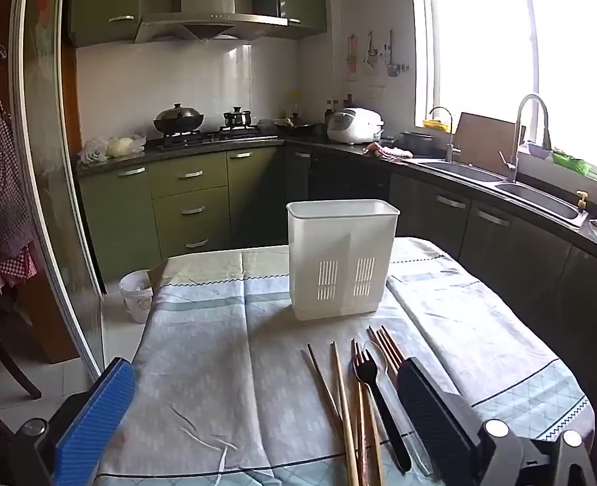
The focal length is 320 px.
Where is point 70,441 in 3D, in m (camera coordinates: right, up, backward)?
(-0.059, -0.051, -0.054)

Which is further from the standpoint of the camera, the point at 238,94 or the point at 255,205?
the point at 238,94

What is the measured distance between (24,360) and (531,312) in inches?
87.54

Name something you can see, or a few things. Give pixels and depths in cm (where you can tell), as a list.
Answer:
- glass sliding door [57, 194]
- table [216, 400]: 30.6 cm
- double sink [529, 194]: 110.4 cm
- white slotted utensil holder [342, 258]: 40.9 cm
- clear plastic spoon [413, 443]
- white bin [137, 294]: 139.9 cm

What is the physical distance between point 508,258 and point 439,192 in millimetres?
358

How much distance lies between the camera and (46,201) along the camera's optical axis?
779mm

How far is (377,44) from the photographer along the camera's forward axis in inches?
69.30

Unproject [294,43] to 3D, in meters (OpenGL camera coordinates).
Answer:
(0.015, 1.681, -2.287)

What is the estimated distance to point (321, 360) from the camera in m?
0.372

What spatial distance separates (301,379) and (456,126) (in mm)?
1641

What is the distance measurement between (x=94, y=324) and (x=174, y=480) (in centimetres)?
124.0

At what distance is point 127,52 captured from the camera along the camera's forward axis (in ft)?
5.445

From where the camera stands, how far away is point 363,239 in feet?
1.323

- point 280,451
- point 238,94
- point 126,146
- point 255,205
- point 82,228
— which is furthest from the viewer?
point 238,94

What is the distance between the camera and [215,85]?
2.094 meters

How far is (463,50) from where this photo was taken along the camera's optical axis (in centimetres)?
139.9

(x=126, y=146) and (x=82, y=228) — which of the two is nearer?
(x=82, y=228)

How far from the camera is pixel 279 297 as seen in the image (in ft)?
1.625
